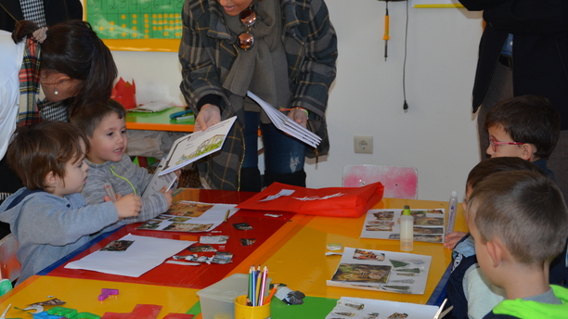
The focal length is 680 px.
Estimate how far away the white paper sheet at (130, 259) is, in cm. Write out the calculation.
Opposite edges: (65, 267), (194, 242)
Actual span ≈ 35.6 cm
Span in pixels = sqrt((194 - 65)^2 + (267 - 242)^2) = 131 px
Distance = focal length * actual span / span in pixels = 680 * 35.6 / 131 = 184.8 cm
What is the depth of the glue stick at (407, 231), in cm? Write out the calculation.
Opposite edges: (406, 205), (406, 251)
Actual span ≈ 12.3 cm
Span in pixels = 251 - 205 = 46 px
Distance = focal length * actual span / span in pixels = 680 * 12.3 / 46 = 181.8 cm
